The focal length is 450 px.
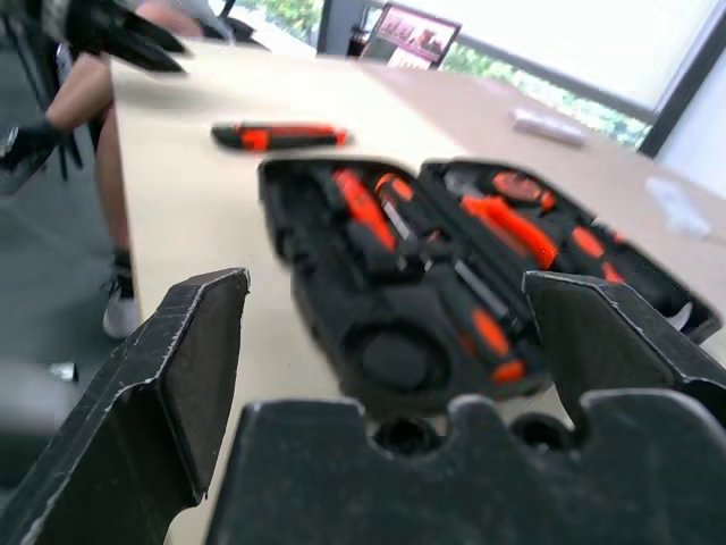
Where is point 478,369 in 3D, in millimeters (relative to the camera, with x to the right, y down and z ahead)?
(62, 51, 230)

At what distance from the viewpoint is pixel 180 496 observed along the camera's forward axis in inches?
2.58

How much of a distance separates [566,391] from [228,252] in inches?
9.90

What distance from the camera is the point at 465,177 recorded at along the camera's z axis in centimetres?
42.0

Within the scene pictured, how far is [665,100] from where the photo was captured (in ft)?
2.653

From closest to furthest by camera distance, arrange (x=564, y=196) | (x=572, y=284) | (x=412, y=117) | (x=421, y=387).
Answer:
(x=572, y=284)
(x=421, y=387)
(x=564, y=196)
(x=412, y=117)

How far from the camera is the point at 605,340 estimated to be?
0.236 ft

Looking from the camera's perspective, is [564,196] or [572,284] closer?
[572,284]

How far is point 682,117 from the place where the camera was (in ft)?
2.599

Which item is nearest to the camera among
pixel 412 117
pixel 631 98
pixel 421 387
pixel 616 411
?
pixel 616 411

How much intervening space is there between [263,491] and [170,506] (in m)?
0.031

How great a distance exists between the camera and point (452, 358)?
0.228m

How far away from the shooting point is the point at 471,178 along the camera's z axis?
421 mm

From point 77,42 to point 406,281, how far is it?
41.6 centimetres

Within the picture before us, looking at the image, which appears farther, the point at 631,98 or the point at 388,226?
the point at 631,98

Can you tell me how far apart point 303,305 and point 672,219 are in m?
0.514

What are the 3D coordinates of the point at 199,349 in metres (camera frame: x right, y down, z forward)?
(-0.025, 0.012, 0.069)

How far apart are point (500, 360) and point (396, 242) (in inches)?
4.57

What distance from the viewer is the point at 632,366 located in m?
0.066

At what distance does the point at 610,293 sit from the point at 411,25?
131.8 centimetres

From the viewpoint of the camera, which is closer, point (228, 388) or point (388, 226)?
point (228, 388)

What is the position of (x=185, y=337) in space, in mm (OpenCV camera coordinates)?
(-25, 10, 65)

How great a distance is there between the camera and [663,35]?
797 millimetres
